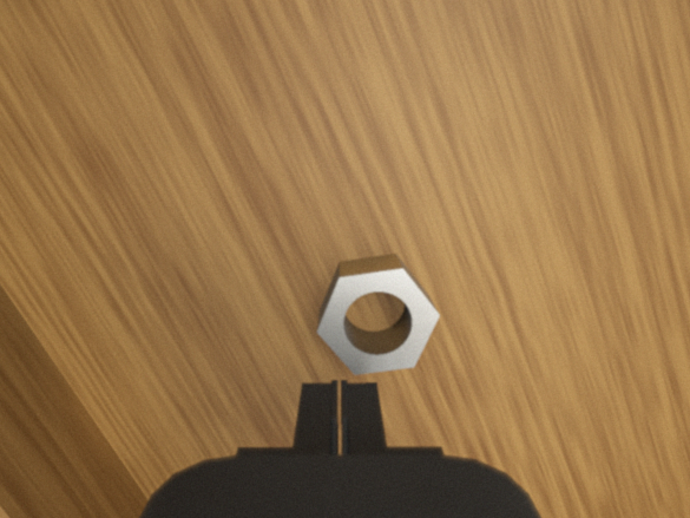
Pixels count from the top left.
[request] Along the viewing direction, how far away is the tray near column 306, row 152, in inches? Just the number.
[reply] 5.6
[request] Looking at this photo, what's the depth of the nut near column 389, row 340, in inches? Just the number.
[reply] 5.9
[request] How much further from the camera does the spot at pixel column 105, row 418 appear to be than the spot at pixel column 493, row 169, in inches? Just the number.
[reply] 0.9
